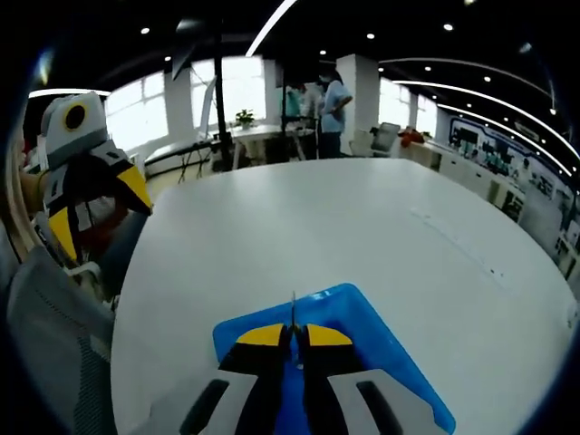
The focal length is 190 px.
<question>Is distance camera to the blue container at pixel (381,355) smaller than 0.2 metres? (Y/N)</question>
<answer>Y.</answer>
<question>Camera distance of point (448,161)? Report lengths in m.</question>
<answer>Approx. 1.68 metres.</answer>
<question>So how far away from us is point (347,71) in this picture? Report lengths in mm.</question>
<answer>Approx. 2689 millimetres.</answer>
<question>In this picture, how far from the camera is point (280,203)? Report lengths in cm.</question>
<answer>Approx. 39 centimetres.</answer>
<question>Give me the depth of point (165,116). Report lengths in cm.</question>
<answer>Approx. 282 centimetres.</answer>
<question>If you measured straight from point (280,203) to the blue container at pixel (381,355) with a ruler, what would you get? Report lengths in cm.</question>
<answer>Approx. 33 centimetres.</answer>
